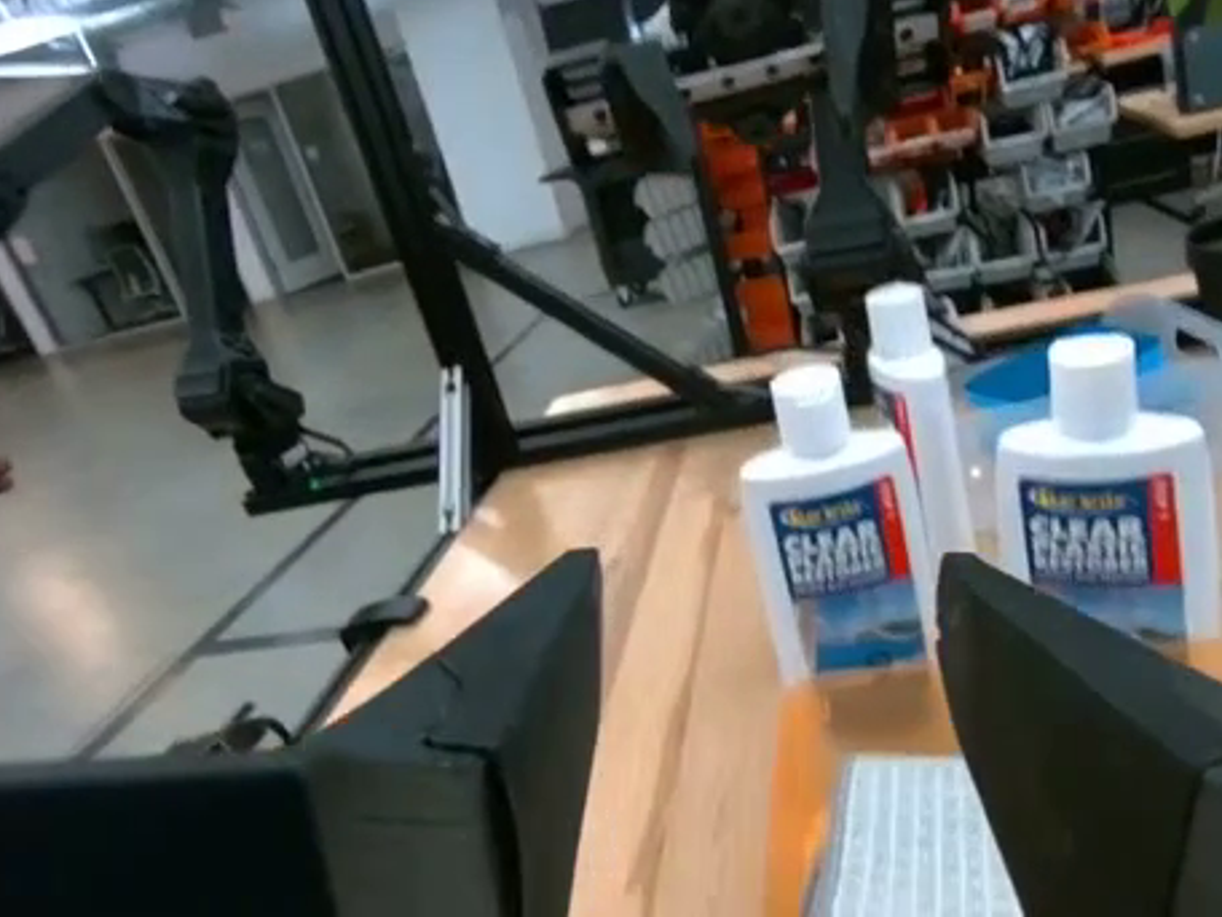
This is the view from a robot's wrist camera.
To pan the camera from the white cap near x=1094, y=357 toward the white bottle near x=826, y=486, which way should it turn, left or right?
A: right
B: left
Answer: B
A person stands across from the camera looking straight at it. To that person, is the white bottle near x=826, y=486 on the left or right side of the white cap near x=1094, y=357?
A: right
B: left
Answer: A
